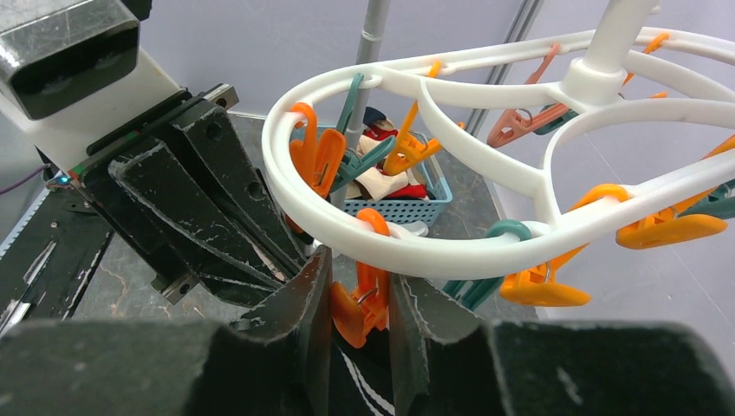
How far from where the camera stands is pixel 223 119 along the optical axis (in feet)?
0.53

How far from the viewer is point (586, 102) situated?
163 millimetres

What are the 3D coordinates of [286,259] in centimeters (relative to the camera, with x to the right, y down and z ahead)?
(-3.8, 2.4, 17.8)

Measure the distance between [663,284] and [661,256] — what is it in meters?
0.04

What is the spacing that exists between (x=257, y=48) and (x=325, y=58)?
150 millimetres

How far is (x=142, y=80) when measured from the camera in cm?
15.2

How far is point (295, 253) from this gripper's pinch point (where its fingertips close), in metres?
0.04

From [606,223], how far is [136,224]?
178 mm

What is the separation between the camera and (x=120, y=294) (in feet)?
1.72

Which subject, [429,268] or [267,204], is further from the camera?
[267,204]

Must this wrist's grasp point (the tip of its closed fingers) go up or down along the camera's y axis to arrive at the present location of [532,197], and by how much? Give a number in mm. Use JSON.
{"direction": "up", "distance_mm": 21}

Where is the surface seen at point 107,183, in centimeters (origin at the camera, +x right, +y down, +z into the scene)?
(-10.2, -1.0, 14.6)

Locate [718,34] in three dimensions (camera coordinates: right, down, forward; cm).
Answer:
(41.6, -20.7, 44.1)

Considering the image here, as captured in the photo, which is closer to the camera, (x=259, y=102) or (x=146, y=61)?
(x=146, y=61)

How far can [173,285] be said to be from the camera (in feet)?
0.66

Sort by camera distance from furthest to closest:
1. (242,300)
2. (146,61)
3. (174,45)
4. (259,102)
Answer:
(259,102)
(174,45)
(242,300)
(146,61)

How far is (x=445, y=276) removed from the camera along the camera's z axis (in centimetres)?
10.4

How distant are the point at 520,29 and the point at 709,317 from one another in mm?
641

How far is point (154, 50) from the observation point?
0.82 meters

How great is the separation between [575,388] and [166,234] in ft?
0.56

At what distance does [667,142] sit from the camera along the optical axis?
486mm

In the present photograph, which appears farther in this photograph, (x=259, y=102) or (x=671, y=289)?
(x=259, y=102)

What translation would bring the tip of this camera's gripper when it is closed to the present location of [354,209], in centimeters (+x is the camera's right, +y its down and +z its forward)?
(-1.7, -1.7, 49.0)

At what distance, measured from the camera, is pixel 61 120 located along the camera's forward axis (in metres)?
0.14

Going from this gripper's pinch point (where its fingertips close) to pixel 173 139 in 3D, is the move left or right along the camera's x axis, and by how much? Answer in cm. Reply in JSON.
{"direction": "left", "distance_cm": 8.0}

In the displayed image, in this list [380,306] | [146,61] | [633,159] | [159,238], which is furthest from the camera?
[633,159]

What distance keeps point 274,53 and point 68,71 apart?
2.594 feet
